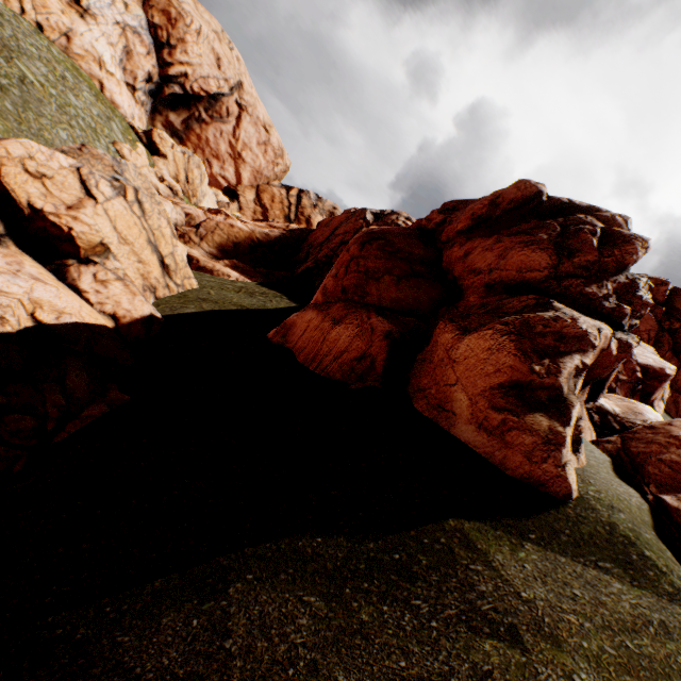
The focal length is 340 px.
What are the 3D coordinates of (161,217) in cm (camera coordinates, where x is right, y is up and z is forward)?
(-1066, 731, 2025)

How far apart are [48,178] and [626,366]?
28.5 m

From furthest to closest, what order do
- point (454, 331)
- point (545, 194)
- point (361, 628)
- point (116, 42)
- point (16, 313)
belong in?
1. point (116, 42)
2. point (16, 313)
3. point (545, 194)
4. point (454, 331)
5. point (361, 628)

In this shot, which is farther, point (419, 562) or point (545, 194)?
point (545, 194)

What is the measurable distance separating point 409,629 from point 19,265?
659 inches

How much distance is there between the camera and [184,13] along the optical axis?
140ft

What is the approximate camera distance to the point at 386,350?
1022cm

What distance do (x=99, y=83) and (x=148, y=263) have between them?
34.3m

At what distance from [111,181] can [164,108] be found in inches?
1622

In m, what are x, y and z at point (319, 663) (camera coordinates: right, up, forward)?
(-0.18, -2.80, 2.95)

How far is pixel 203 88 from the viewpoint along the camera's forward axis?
1874 inches

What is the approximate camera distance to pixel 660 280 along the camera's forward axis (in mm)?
38656

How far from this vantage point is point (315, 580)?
157 inches

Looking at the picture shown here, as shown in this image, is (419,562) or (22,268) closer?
(419,562)

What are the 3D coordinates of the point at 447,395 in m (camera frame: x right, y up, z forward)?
(2.41, -1.23, 7.67)

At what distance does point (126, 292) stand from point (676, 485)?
19.0 m

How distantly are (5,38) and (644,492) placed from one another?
43841 mm

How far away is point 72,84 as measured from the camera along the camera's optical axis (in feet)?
101

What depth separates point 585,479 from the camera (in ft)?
18.0

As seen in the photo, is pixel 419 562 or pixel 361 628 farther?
pixel 419 562

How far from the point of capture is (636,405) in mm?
9430

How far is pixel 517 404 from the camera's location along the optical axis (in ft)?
20.2

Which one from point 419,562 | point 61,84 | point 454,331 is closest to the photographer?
point 419,562
